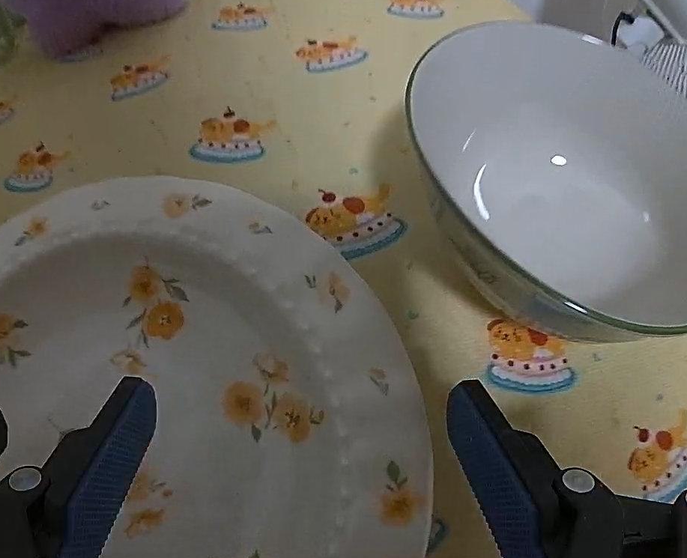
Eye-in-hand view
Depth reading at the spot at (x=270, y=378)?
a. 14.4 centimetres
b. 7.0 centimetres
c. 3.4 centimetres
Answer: a. 14.4 centimetres
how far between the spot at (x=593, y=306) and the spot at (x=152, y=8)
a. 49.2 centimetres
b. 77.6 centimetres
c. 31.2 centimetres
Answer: c. 31.2 centimetres
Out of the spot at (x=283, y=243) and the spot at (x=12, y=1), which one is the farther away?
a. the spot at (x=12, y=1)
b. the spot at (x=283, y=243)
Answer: a. the spot at (x=12, y=1)
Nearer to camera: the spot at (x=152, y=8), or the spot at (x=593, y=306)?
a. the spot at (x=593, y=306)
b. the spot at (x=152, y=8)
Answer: a. the spot at (x=593, y=306)
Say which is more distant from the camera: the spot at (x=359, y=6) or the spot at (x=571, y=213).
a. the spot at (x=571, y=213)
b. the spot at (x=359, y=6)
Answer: b. the spot at (x=359, y=6)
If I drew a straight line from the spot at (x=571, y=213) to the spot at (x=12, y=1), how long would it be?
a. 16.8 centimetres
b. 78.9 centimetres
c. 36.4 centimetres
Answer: c. 36.4 centimetres
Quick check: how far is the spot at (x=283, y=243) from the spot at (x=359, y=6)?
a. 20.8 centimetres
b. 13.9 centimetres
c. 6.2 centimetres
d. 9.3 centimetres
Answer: a. 20.8 centimetres
